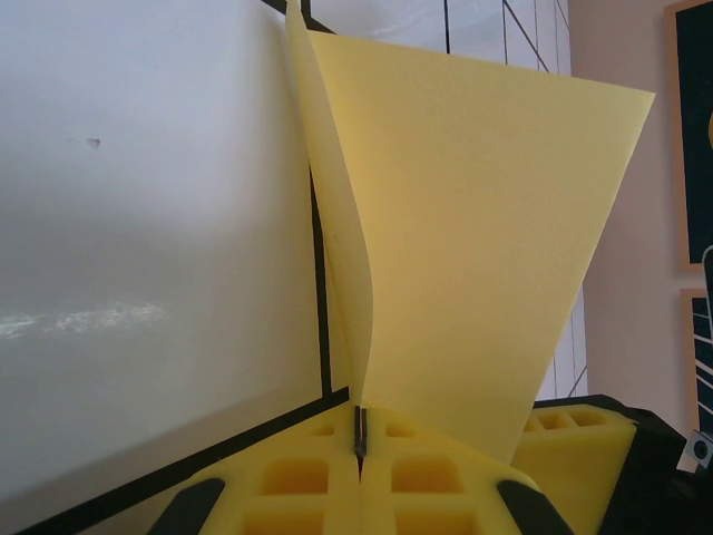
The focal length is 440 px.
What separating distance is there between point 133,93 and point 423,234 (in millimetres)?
69

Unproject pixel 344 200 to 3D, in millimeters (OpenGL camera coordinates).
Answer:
(-2, 16, -102)

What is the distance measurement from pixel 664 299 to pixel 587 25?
0.368m

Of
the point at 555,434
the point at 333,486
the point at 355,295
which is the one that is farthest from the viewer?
the point at 555,434

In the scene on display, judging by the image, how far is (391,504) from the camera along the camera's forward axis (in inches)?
2.28

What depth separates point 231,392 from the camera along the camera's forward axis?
90mm

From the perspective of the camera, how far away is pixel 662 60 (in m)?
0.536

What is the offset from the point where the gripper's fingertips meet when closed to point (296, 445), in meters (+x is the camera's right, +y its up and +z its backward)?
(-0.011, 0.005, 0.020)

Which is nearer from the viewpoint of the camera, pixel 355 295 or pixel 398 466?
pixel 398 466

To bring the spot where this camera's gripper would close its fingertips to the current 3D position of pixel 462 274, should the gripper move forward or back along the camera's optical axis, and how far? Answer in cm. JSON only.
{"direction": "forward", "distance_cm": 2.0}

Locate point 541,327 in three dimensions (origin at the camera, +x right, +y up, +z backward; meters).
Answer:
(0.051, -0.015, -0.118)

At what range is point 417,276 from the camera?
0.111m

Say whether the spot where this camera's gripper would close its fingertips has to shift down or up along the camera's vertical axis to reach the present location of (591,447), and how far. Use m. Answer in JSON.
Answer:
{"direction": "down", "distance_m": 0.021}

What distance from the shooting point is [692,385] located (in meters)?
0.526

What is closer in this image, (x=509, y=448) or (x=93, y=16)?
(x=93, y=16)

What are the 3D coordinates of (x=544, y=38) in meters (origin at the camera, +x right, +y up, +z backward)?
(0.169, 0.207, -0.389)

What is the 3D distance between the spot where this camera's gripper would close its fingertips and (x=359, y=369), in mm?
20

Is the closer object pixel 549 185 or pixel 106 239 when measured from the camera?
pixel 106 239

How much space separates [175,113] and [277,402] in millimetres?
65

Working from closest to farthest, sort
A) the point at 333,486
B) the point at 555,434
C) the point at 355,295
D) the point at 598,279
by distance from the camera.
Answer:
the point at 333,486 < the point at 355,295 < the point at 555,434 < the point at 598,279

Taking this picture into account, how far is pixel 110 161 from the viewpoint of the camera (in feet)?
0.235

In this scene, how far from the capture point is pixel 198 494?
6.0 cm

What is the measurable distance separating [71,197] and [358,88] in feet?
0.218

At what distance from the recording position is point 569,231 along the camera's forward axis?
0.118 m

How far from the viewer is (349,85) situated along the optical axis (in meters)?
0.104

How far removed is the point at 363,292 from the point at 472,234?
3.3 centimetres
